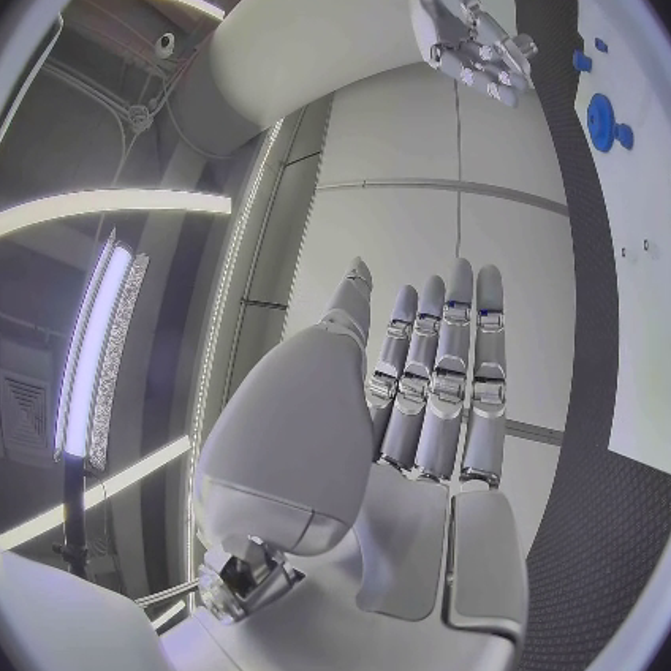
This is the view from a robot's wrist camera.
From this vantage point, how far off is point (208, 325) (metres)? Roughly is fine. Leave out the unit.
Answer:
1.58
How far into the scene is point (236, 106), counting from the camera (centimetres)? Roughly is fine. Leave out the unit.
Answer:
107
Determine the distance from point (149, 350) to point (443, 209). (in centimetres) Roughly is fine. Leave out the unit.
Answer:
222
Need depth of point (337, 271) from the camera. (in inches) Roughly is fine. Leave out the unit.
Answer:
42
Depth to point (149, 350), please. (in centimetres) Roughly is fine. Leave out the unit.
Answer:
146
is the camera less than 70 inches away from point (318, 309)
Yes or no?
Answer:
yes
